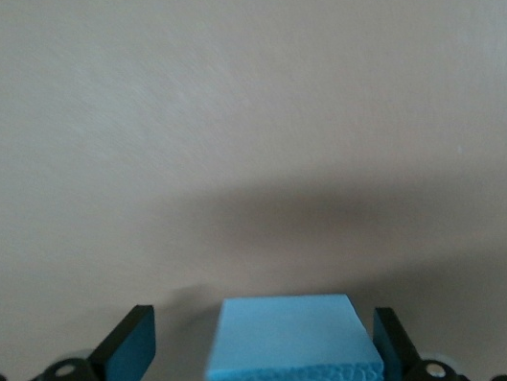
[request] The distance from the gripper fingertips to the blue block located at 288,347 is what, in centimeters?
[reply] About 3.2 centimeters from the blue block located at 288,347.
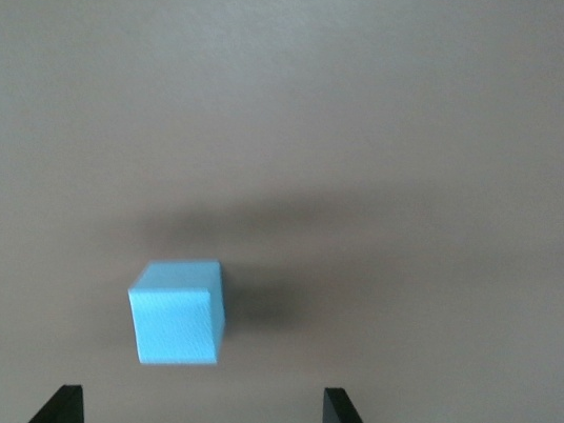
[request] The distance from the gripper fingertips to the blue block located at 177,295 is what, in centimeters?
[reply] About 9.4 centimeters from the blue block located at 177,295.
